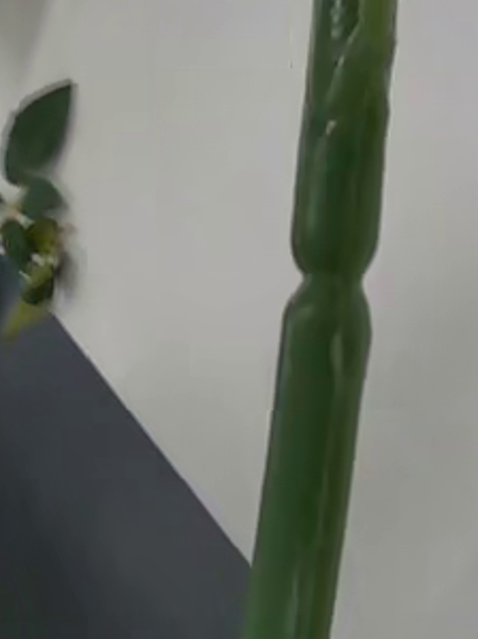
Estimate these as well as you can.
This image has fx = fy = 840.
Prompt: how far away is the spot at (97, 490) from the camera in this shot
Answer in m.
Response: The spot at (97, 490) sits about 1.998 m away.

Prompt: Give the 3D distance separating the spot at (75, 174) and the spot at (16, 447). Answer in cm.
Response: Straight line: 183.6 cm.

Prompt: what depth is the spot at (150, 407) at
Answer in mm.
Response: The camera is 547 mm from the spot at (150, 407).

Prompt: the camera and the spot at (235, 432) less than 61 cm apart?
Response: yes

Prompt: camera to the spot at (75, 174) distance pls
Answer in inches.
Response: 23.6 in.

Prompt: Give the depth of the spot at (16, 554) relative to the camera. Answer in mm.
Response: It's 2348 mm away.

